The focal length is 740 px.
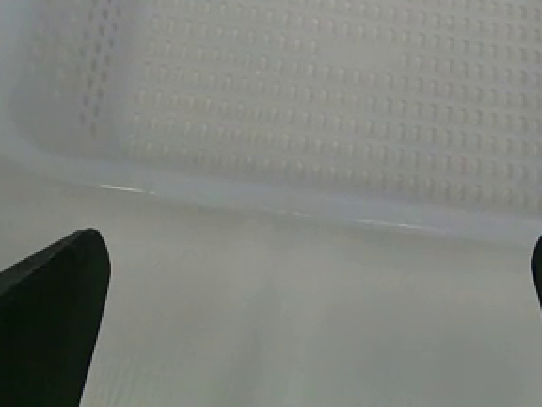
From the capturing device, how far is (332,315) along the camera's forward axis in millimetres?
397

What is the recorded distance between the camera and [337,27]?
1.447 feet

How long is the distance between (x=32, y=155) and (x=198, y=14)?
0.171 meters

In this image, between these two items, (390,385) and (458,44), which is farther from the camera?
(458,44)

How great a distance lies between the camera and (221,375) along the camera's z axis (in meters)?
0.385

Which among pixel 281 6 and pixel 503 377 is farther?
pixel 281 6

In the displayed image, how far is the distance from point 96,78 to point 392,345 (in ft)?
0.705

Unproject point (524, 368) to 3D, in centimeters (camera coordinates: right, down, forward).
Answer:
(13.9, 9.0, 39.7)

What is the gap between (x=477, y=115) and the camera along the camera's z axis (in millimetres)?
432

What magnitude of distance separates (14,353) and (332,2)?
37.3 cm

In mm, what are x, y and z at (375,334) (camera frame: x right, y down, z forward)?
(57, 70, 396)

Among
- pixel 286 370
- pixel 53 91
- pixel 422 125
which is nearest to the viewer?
pixel 53 91

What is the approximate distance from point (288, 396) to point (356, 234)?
9.4cm

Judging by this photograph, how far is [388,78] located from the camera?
17.13 inches

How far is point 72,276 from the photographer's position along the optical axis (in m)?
0.135

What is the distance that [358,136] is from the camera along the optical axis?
1.388 ft

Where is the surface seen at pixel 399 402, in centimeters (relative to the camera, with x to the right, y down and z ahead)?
(6.8, 10.4, 38.7)

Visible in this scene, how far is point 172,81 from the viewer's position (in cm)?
42.4

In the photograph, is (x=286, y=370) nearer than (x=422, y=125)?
Yes

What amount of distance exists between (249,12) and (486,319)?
8.92 inches

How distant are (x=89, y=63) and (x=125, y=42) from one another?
0.036m

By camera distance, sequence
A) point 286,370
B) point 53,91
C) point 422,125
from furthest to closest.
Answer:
point 422,125, point 286,370, point 53,91

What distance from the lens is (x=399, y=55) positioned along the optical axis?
43.9 centimetres
